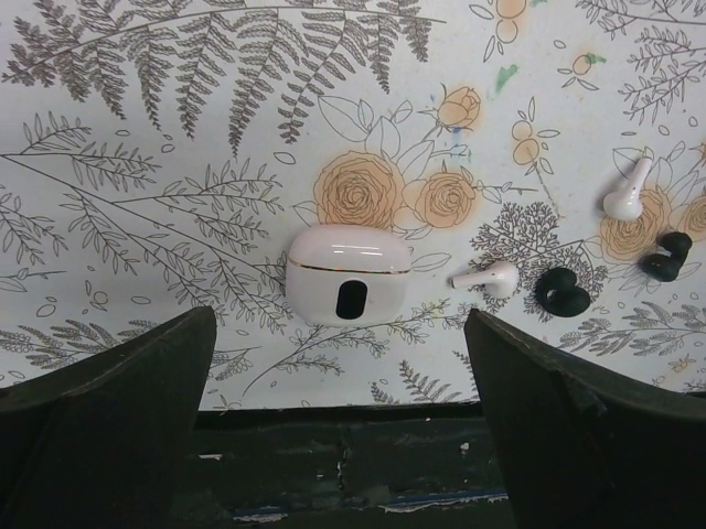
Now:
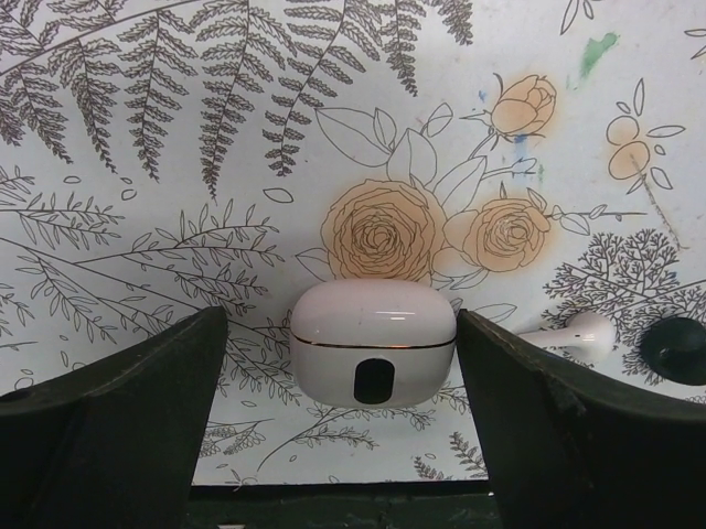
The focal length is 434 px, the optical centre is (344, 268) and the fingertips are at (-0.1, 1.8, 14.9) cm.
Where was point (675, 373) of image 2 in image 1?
[558, 309]
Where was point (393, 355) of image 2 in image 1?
[367, 278]
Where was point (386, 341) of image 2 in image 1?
[363, 266]
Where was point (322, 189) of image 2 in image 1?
[317, 155]
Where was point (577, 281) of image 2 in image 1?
[493, 238]
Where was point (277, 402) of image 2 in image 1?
[266, 331]
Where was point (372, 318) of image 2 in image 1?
[352, 250]
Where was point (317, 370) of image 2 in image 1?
[308, 291]
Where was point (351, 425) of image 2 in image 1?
[323, 353]
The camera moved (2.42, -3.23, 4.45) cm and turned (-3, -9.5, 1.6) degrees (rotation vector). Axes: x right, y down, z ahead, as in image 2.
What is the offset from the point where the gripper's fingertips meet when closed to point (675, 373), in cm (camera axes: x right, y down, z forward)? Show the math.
In image 1: (558, 309)
Lens distortion: small
Corrected for the turn = (558, 309) rotated by (3, 9.5, -1.6) degrees = (656, 282)
Shift in y = 282 - 373 = -91 px
Pixels from centre = 282 - 268 = 14 px
Depth = (focal length * move down - pixels from centre * move ahead) / shift = (434 * (-3.23) - 14 * 4.45) / (-91) = (-1401.82 - 62.3) / (-91) = -1464.12 / (-91) = 16.1 cm
Right of the camera ~ 12.5 cm
Down from the camera ~ 3.9 cm
From the fingertips = (right, down, depth) - fingertips = (12.5, 3.9, 16.1) - (-0.1, 1.8, 14.9) = (12.6, 2.1, 1.2) cm
Would closing now pinch that exact spot? no
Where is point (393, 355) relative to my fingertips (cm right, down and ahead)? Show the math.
In image 1: (367, 278)
Lens distortion: small
Corrected for the turn = (367, 278) rotated by (3, 9.5, -1.6) degrees = (440, 254)
Shift in y = 254 - 355 = -101 px
Pixels from centre = 254 - 268 = -14 px
Depth = (focal length * move down - pixels from centre * move ahead) / shift = (434 * (-3.23) - (-14) * 4.45) / (-101) = (-1401.82 - (-62.3)) / (-101) = -1339.52 / (-101) = 13.3 cm
Right of the camera = (x - centre x) * depth / focal length = (393 - 344) * 13.3 / 434 = 1.5 cm
Down from the camera = (y - centre y) * depth / focal length = (355 - 268) * 13.3 / 434 = 2.7 cm
From the fingertips = (right, down, depth) - fingertips = (1.5, 2.7, 13.3) - (-0.1, 1.8, 14.9) = (1.6, 0.9, -1.6) cm
Would closing now pinch that exact spot? yes
